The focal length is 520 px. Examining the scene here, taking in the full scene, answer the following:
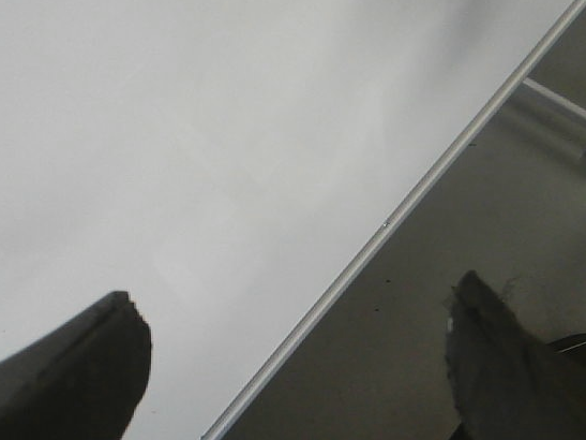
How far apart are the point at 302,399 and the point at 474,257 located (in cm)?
47.8

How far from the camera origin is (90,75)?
30.3 centimetres

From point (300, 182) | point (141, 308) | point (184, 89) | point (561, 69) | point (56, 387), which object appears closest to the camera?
point (56, 387)

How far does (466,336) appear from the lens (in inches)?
4.04

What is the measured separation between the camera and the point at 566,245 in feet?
3.709

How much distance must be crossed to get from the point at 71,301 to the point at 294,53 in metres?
0.225

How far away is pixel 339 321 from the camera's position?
1.142 metres

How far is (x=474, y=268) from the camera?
1140 mm

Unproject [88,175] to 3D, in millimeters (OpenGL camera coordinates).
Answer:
(-124, 27, -321)

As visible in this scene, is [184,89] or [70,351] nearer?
[70,351]

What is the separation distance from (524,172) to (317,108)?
94.7 centimetres

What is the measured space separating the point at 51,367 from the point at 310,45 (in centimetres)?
33.7

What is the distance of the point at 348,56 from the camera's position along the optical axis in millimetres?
401

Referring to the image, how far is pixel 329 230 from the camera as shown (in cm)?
44.8

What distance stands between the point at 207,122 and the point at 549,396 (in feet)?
1.003

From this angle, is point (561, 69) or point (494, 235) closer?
point (494, 235)

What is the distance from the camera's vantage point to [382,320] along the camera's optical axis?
113.2cm

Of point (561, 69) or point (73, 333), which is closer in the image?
point (73, 333)

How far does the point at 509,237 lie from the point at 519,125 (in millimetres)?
283

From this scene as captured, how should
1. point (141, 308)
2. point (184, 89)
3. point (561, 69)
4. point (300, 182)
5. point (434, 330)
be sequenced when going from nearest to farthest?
point (184, 89)
point (141, 308)
point (300, 182)
point (434, 330)
point (561, 69)

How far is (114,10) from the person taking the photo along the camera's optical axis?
29.9cm

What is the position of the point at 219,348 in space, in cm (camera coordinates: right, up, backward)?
(-5.9, -10.2, -42.2)

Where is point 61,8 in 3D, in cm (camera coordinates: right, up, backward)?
(-12.4, 11.4, -28.4)
